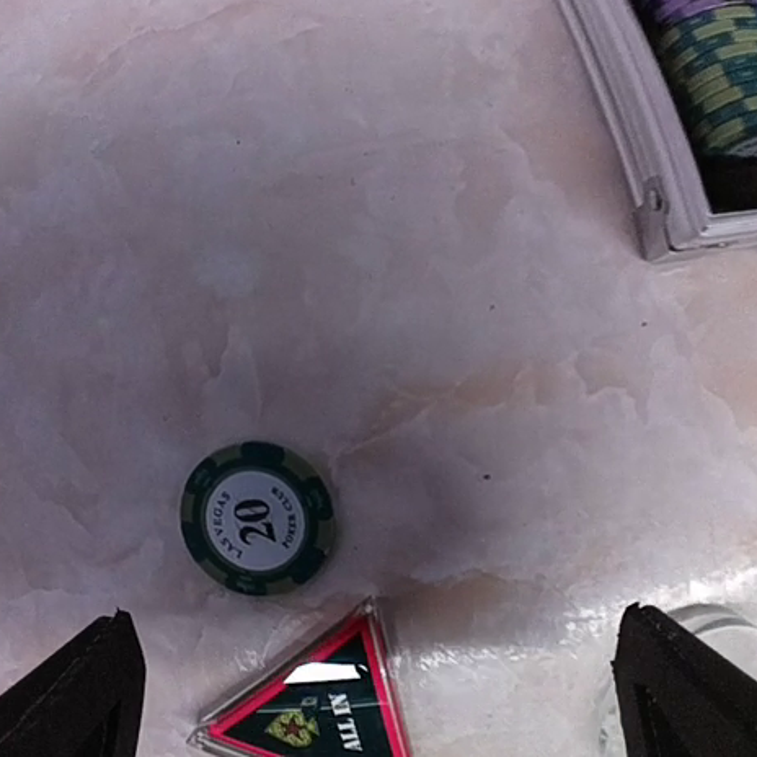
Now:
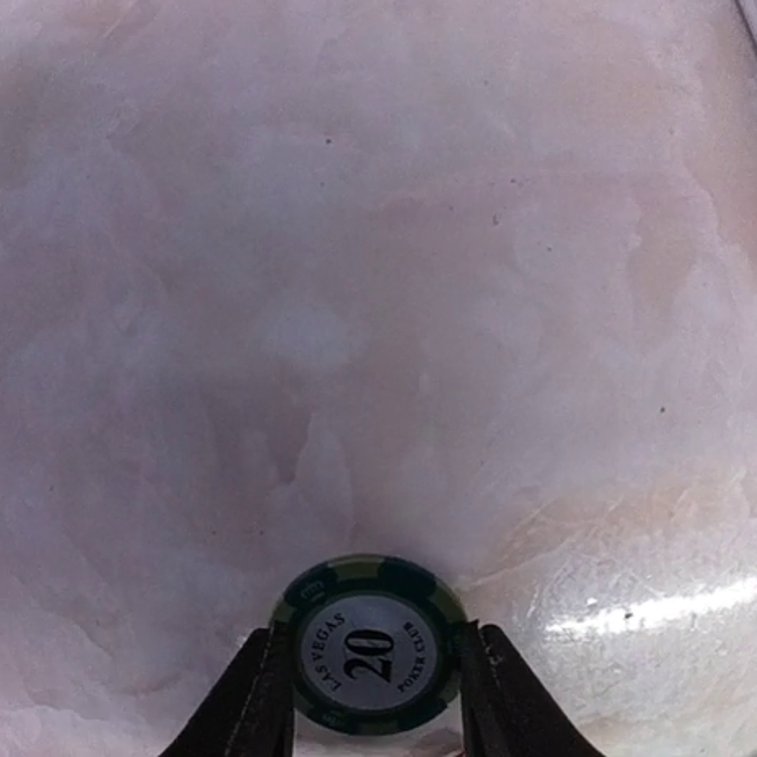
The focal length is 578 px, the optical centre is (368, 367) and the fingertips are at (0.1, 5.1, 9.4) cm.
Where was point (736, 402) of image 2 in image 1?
[560, 299]
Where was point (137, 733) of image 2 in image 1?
[111, 600]
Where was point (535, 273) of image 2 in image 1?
[383, 215]
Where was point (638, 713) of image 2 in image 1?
[516, 572]
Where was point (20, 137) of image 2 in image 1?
[29, 156]
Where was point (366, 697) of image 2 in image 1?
[262, 558]
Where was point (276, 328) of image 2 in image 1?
[206, 270]
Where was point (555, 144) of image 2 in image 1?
[397, 125]
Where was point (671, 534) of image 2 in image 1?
[514, 407]
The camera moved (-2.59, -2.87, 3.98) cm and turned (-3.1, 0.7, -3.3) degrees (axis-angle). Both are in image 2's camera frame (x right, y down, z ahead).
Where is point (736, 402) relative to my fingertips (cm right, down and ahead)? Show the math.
Same point in image 1: (560, 299)
Lens distortion: too large to triangulate
Estimated depth: about 9.9 cm
Right of the camera: about 7.3 cm
Down from the camera: about 0.7 cm
From the fingertips = (right, down, depth) - fingertips = (7.3, 0.7, 9.9) - (0.1, 5.1, 9.4) = (7.2, -4.4, 0.5) cm
If I closed now, would that point be between the fingertips? no
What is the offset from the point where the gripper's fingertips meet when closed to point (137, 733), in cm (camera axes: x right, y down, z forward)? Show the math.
Same point in image 1: (111, 600)
Lens distortion: too large to triangulate
Estimated depth: about 10.5 cm
Right of the camera: about -5.2 cm
Down from the camera: about 8.3 cm
From the fingertips = (right, down, depth) - fingertips = (-5.2, 8.3, 10.5) - (0.1, 5.1, 9.4) = (-5.3, 3.2, 1.1) cm
If I closed now, would that point be between the fingertips? no
